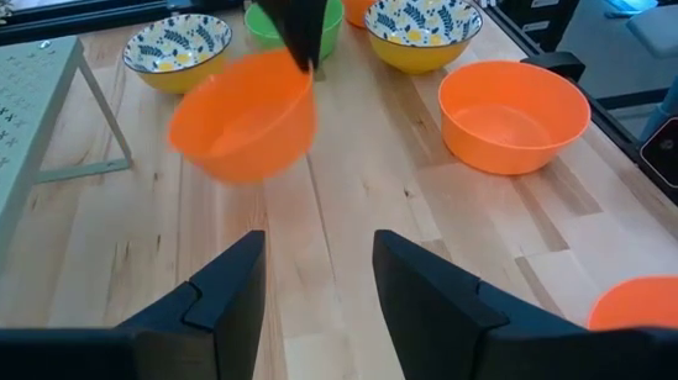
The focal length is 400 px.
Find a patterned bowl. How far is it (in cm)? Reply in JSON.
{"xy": [424, 24], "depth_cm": 46.6}
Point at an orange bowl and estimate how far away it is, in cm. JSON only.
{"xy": [514, 109], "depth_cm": 38.9}
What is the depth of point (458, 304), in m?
0.066
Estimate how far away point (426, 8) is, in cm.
46.2
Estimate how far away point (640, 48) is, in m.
1.781
